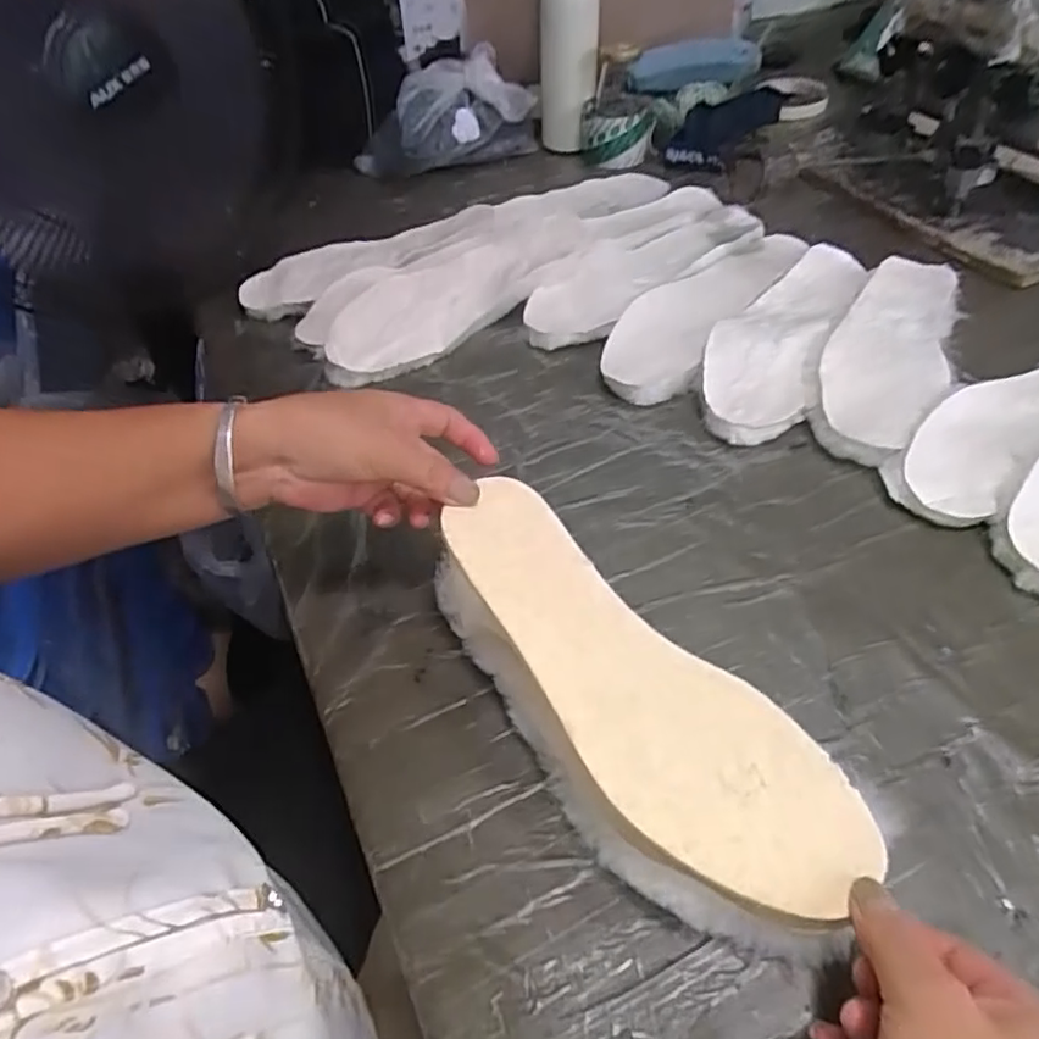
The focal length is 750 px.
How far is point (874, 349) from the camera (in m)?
0.593
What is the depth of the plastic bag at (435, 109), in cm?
97.1
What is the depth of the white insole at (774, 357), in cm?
63.3
